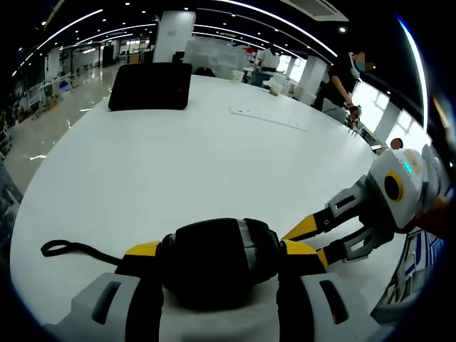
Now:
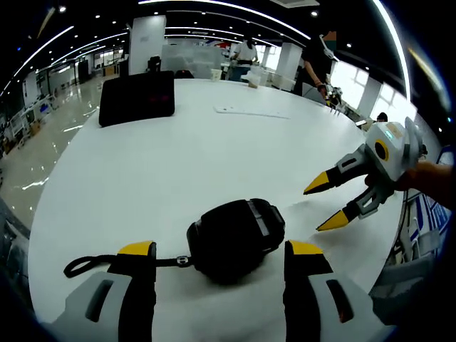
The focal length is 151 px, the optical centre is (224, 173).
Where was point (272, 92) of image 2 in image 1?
[292, 102]
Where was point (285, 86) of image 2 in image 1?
[305, 99]
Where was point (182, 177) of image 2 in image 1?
[180, 176]
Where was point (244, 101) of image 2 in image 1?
[261, 107]
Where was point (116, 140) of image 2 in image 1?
[121, 126]
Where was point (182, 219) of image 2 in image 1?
[170, 224]
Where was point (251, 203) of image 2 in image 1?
[243, 224]
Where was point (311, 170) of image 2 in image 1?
[321, 190]
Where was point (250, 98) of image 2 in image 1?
[269, 105]
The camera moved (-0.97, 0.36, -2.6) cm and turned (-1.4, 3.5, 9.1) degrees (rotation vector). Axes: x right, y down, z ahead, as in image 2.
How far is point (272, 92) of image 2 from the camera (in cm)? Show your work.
Match in image 1: (292, 102)
Lens distortion: too large to triangulate
Depth by eye ≈ 93.7 cm
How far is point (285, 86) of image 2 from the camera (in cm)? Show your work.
Match in image 1: (305, 99)
Lens distortion: too large to triangulate
Depth by eye ≈ 448.7 cm
